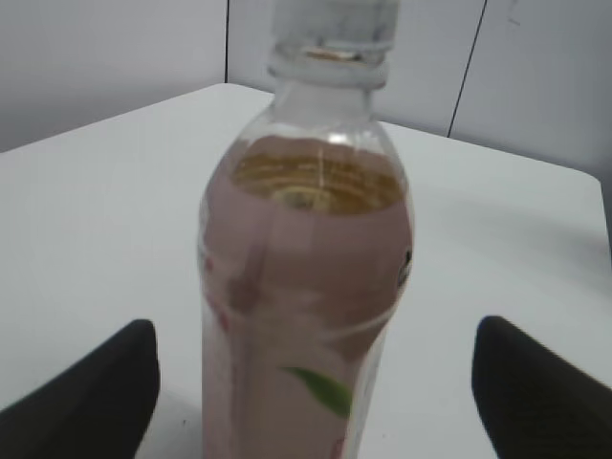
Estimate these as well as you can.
Prompt: From the camera, how far is pixel 305,46?
Response: 105 mm

Prompt: At what distance from the camera does pixel 550,99 appear?
Response: 603 mm

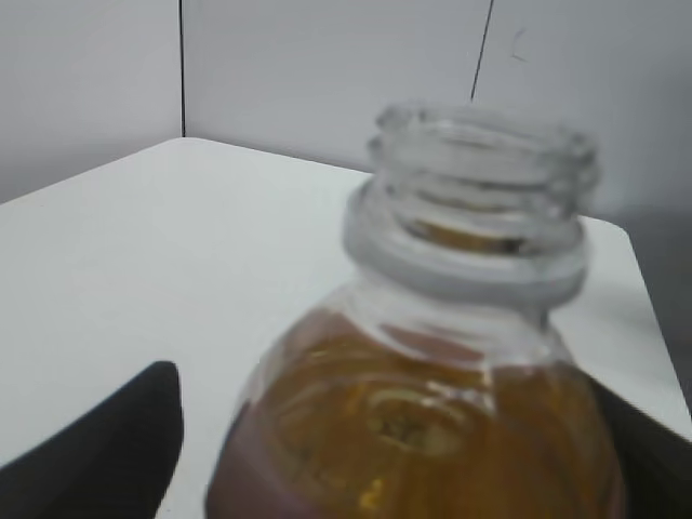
Prompt: From the camera, how far is pixel 404,121?
Response: 645 mm

Prompt: At what distance from the camera does pixel 354,27 appear?
Response: 621 mm

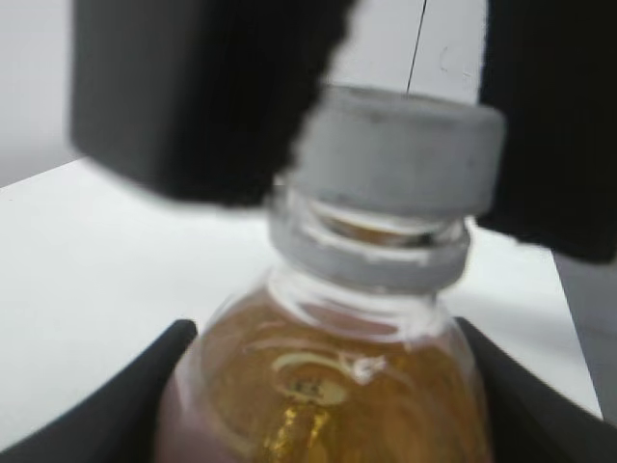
Prompt: From the camera, how far is pixel 103,420?
Response: 77 mm

Prompt: At what distance from the camera does pixel 544,347 appear?
Response: 368 mm

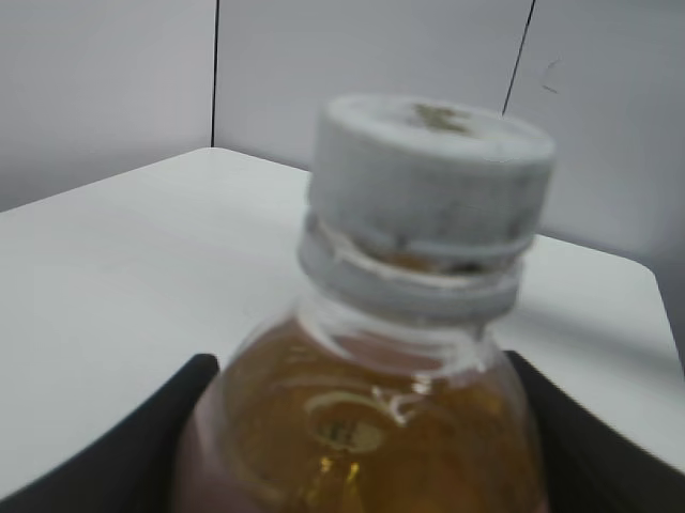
Prompt: From the camera, how far is pixel 209,404?
Response: 108 mm

Prompt: At what distance from the camera does pixel 105,451 appear?
Response: 81 mm

